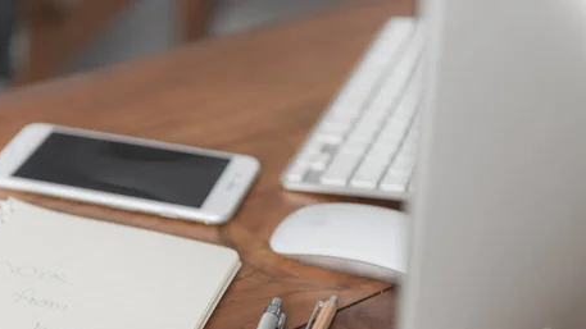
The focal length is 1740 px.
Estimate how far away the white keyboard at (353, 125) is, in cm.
104.0
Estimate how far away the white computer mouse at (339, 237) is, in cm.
94.0
